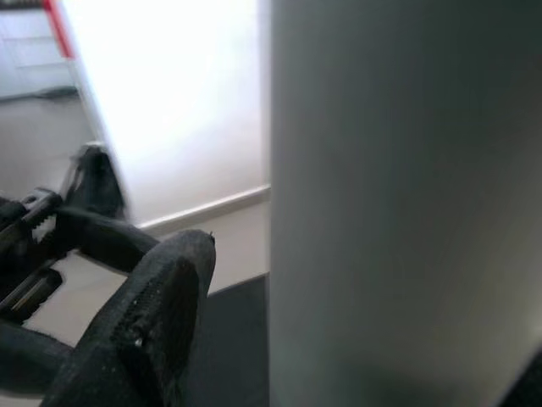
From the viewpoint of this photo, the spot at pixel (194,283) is 8.4cm away.
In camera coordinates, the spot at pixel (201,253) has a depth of 9.0cm.
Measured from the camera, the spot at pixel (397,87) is 6.8cm away.
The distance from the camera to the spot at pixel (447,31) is 6.4cm.
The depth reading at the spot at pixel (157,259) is 8.1cm.
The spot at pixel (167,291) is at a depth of 7.3cm.
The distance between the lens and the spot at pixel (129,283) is 7.4cm.
